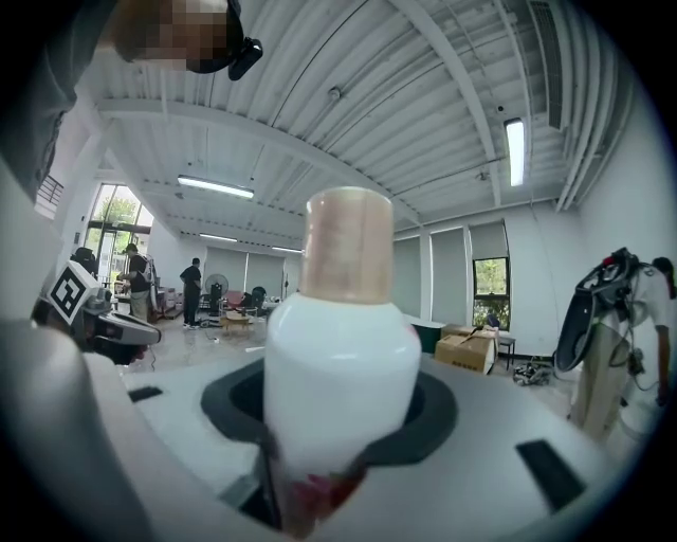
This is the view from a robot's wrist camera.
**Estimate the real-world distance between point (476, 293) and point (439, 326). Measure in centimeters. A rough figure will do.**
About 107 centimeters, straight-line.

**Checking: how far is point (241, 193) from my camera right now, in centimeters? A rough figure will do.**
Depth: 203 centimeters.

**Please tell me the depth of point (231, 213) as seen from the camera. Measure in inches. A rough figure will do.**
129 inches from the camera.

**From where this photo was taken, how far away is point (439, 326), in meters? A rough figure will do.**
Somewhere near 2.52 meters.

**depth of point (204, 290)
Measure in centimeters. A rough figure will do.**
448 centimeters or so.

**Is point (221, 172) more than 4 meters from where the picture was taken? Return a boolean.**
false

